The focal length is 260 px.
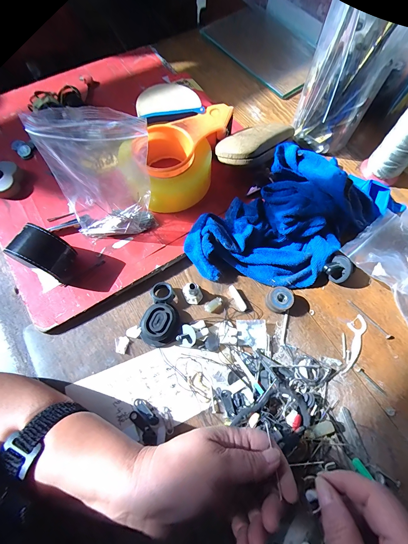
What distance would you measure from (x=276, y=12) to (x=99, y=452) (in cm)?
80.6

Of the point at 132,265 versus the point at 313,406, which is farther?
the point at 132,265

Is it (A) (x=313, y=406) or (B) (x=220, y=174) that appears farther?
(B) (x=220, y=174)

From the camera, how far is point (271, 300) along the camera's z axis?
31.0 cm

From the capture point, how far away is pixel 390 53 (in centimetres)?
30.0

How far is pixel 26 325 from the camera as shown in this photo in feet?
0.981

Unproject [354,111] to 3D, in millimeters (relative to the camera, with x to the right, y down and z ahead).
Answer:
(213, -228, 363)

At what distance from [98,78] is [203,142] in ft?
0.912

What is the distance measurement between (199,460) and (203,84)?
0.568 metres

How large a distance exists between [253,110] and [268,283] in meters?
0.333

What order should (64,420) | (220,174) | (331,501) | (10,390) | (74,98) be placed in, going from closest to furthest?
(331,501), (64,420), (10,390), (220,174), (74,98)

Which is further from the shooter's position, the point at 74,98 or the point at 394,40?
the point at 74,98

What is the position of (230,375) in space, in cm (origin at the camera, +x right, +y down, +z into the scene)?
(3.0, 11.7, 28.8)

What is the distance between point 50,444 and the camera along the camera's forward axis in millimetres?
196

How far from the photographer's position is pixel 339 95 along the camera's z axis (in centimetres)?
34.7

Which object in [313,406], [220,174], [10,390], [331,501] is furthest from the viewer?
[220,174]

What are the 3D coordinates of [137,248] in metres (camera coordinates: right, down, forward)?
(-0.087, -0.031, 0.334)

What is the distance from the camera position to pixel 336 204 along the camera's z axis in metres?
0.310

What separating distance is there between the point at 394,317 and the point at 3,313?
18.91 inches

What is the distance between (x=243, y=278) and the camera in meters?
0.339

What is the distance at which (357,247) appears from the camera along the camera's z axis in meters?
0.323

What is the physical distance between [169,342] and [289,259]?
0.180 metres

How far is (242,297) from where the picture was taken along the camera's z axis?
1.071 ft
